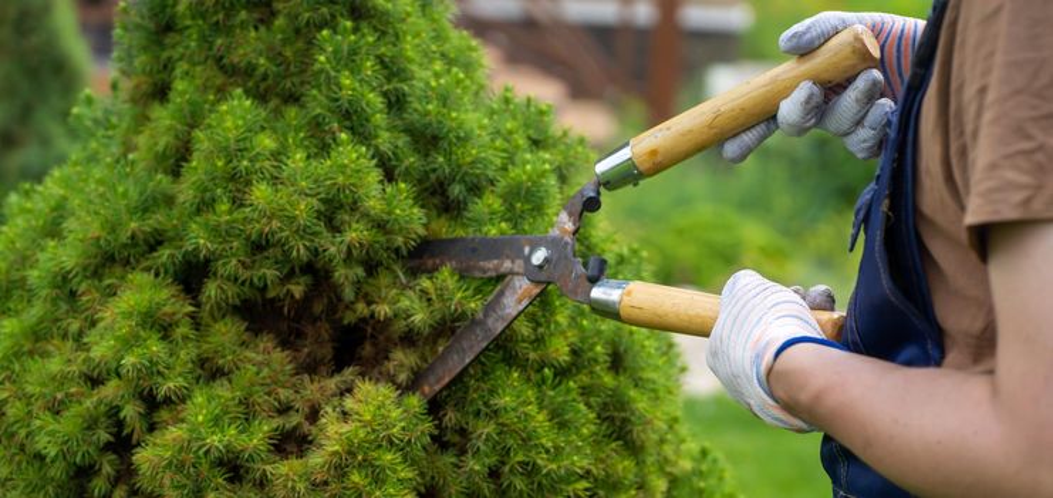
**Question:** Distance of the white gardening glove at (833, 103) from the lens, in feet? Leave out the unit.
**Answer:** 5.1

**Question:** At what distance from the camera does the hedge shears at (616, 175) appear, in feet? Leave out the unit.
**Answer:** 5.2

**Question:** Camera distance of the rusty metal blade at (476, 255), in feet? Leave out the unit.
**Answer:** 5.3

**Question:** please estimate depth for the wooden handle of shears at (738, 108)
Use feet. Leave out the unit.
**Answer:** 5.0

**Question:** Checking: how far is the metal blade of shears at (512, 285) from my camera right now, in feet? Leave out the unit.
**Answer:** 5.2

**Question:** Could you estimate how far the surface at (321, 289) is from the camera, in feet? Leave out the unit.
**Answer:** 5.4

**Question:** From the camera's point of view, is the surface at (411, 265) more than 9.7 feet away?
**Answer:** nope

